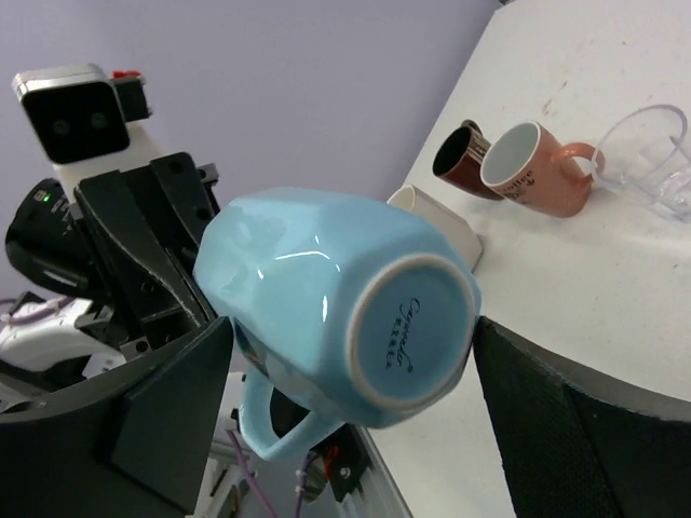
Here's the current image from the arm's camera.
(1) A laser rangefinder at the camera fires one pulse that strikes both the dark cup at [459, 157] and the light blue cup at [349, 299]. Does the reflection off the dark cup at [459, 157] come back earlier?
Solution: no
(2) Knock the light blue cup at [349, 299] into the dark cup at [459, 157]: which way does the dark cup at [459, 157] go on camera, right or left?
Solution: right
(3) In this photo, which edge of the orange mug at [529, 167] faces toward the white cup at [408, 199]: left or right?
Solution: left
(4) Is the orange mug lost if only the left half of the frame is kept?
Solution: yes
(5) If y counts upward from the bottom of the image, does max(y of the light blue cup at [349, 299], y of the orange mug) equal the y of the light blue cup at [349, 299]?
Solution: no
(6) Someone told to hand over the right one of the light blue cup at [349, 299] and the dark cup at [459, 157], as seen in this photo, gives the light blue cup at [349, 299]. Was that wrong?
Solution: yes
